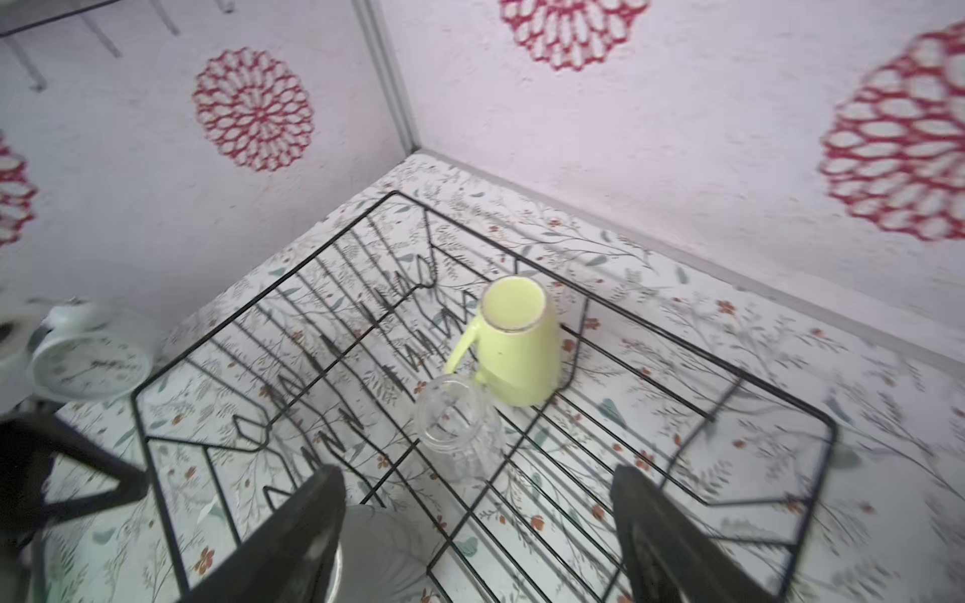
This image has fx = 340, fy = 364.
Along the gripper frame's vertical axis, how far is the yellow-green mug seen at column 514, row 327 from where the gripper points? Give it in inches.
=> down 2.0
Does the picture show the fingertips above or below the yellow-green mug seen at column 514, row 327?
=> below
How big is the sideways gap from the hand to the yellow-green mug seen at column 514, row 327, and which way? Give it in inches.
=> right 1.0
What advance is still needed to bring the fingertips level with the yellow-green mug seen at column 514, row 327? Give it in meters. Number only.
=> 0.164
